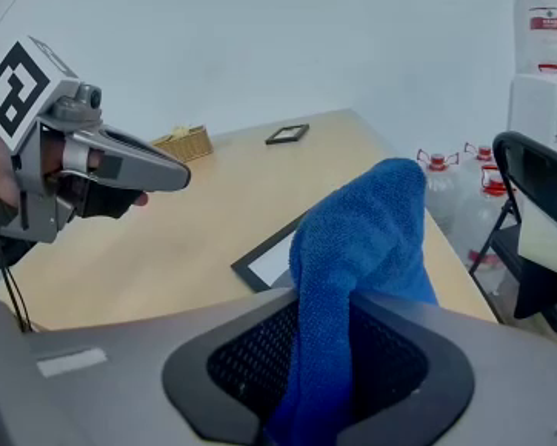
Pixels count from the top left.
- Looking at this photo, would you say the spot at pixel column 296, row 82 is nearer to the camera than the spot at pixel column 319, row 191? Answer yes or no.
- no
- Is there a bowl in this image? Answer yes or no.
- no
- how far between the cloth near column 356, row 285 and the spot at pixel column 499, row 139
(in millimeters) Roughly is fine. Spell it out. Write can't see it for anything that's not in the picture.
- six hundred nineteen millimetres
